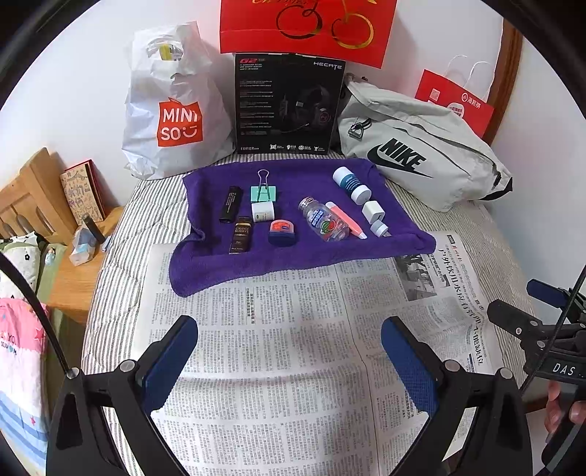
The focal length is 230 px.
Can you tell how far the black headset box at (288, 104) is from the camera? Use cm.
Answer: That's 37.8 cm.
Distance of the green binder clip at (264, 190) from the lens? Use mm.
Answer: About 361 mm.
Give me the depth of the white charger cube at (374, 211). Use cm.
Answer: Around 34.0 cm.
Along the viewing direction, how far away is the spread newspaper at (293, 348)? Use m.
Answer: Maybe 0.237 m.
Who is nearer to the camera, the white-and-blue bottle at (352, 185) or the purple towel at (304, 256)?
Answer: The purple towel is the nearer one.
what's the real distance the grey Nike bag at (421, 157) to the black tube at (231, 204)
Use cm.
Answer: Approximately 37.1 cm.
